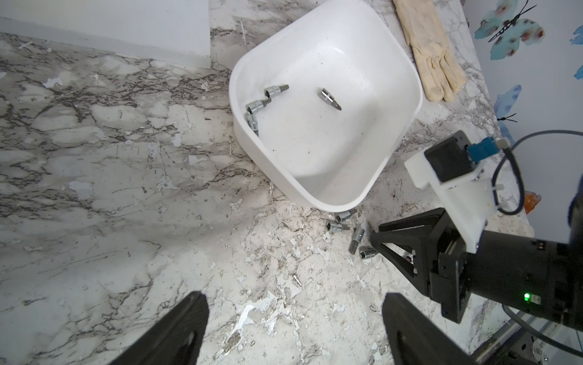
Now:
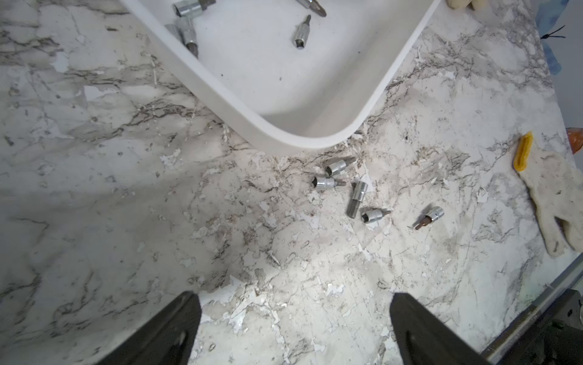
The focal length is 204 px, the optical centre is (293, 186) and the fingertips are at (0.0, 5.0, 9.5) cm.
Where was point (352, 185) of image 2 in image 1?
[354, 230]
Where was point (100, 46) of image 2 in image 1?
[200, 130]
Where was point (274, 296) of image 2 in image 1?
[296, 309]
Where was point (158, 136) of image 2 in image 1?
[229, 189]
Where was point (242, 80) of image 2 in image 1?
[284, 153]
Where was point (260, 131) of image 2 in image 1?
[297, 191]
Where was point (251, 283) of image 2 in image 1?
[281, 298]
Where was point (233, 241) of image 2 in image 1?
[271, 265]
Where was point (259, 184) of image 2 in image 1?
[290, 225]
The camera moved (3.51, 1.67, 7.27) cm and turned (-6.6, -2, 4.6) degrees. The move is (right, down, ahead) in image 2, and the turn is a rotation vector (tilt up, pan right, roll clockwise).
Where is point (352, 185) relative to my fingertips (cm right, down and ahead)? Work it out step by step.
Match in image 1: (354, 230)
Lens distortion: small, but non-square pixels can throw off triangulation
Depth: about 19.8 cm
Right of the camera = (x - centre x) * depth / focal length = (352 - 293) * 19.8 / 204 = 5.7 cm
Down from the camera = (y - centre y) * depth / focal length = (185 - 186) * 19.8 / 204 = -0.1 cm
From the fingertips = (right, down, depth) - fingertips = (5.7, -0.1, 19.8) - (0.0, 5.0, 9.5) = (5.7, -5.1, 10.3) cm
Between the fingers? no
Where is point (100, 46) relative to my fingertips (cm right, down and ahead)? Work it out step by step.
Match in image 1: (200, 130)
Lens distortion: small
Corrected for the turn = (200, 130) rotated by (6.6, 2, -4.6) degrees = (200, 113)
Parallax in x = 200 - 100 = 100 px
Pixels from centre = 200 - 293 = -93 px
Depth = (focal length * move right - pixels from centre * move ahead) / parallax = (204 * 3.51 - (-93) * 7.27) / 100 = (716.04 - (-676.11)) / 100 = 1392.15 / 100 = 13.9 cm
Right of the camera: about -13.2 cm
Down from the camera: about -8.9 cm
From the fingertips = (right, down, depth) - fingertips = (-13.2, -8.9, 13.9) - (0.0, 5.0, 9.5) = (-13.2, -13.9, 4.4) cm
Between the fingers? no
